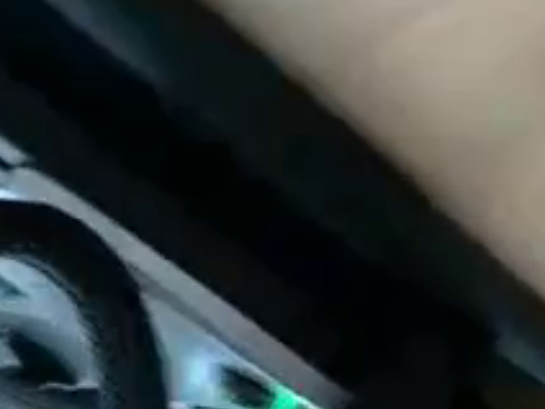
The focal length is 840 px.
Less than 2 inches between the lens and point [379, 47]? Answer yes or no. No
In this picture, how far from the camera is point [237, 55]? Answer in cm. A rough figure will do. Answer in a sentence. The z-distance from the camera to point [237, 55] is 9 centimetres.
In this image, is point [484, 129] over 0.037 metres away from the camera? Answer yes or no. Yes
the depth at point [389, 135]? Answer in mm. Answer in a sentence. The distance between the lens and point [389, 135] is 87 millimetres.
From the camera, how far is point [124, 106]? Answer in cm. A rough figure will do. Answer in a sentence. The range from the camera to point [124, 106] is 10 centimetres.
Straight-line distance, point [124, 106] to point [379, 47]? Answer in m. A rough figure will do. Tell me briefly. Straight-line distance, point [124, 106] to point [379, 47]: 0.03 metres.
